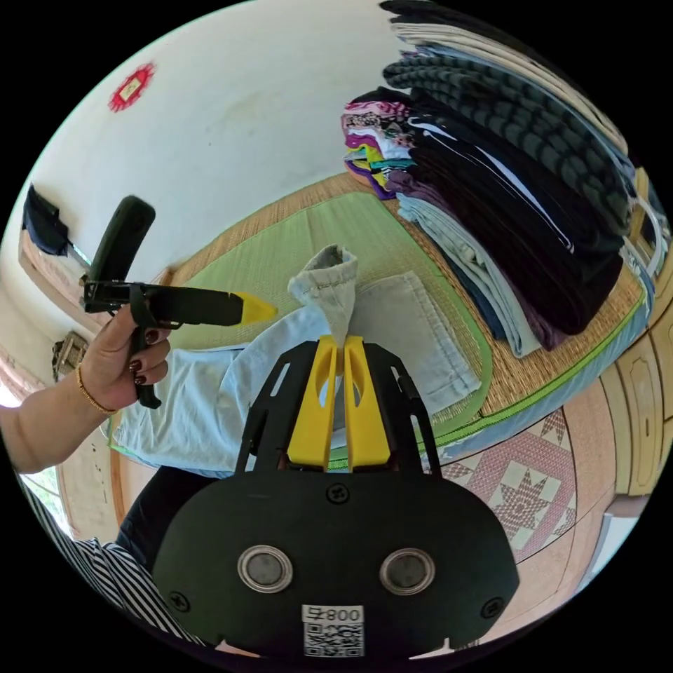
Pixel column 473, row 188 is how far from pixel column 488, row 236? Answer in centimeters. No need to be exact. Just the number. 7
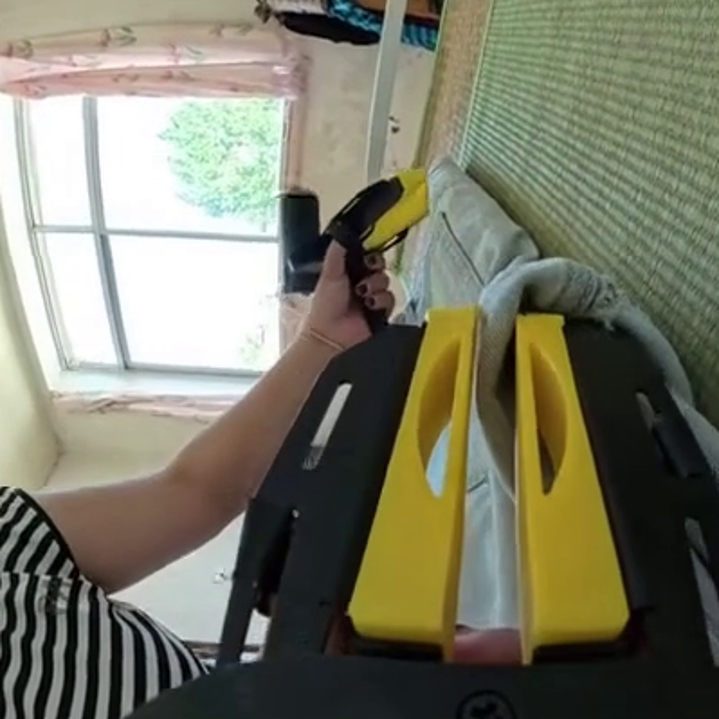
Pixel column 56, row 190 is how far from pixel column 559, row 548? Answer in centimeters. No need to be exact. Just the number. 356
